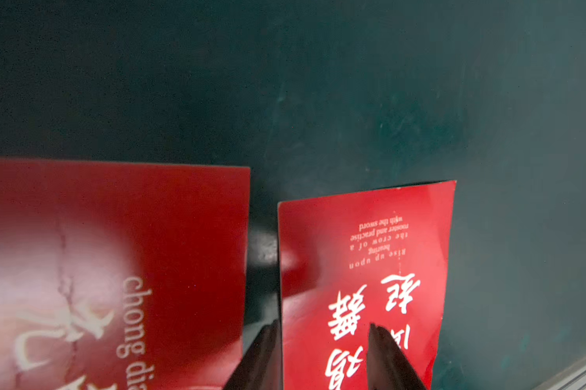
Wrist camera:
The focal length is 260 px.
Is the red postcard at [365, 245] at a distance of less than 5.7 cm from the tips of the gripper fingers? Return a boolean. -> True
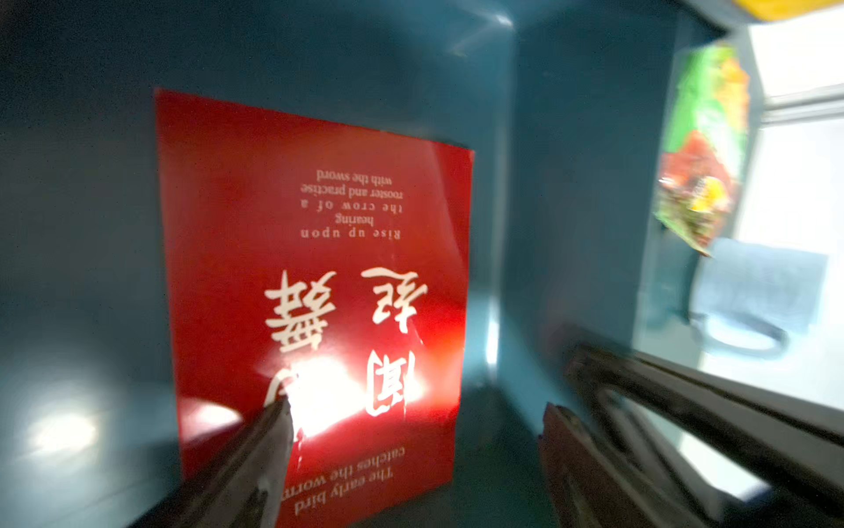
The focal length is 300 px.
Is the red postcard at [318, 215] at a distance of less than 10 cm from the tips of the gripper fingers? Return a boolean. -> True
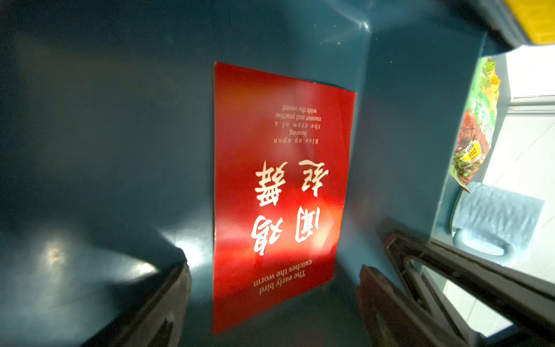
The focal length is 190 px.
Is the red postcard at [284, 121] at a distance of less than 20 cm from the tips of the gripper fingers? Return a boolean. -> True
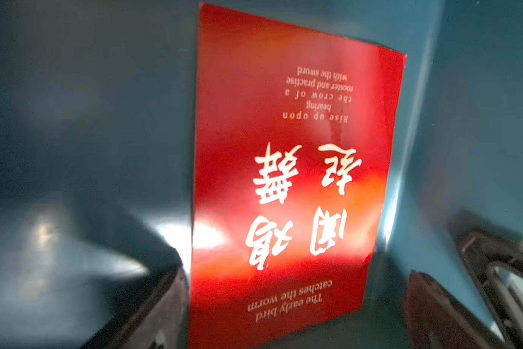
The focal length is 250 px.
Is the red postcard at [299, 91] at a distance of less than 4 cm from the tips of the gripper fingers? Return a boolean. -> False
